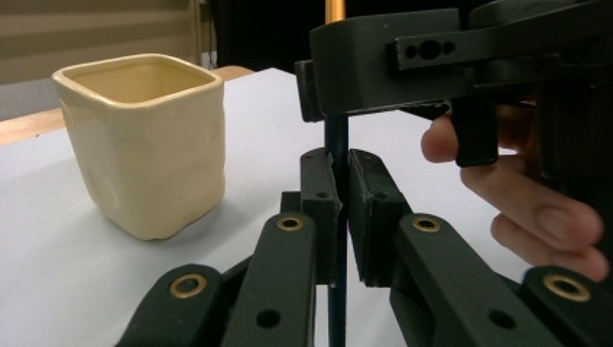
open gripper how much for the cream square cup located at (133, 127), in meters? 0.100 m
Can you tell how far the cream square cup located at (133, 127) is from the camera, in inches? 6.9 in
